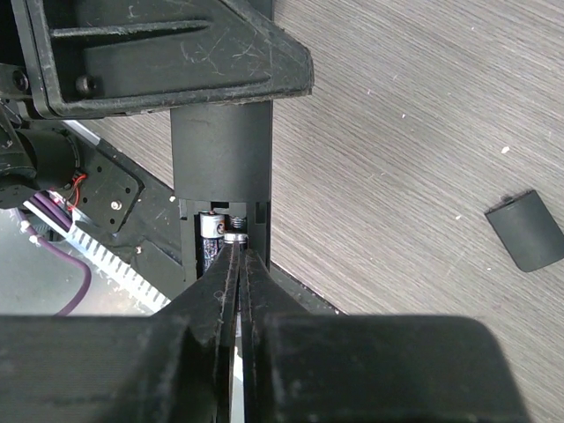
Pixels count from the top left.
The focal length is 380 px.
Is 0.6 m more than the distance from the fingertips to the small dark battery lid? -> yes
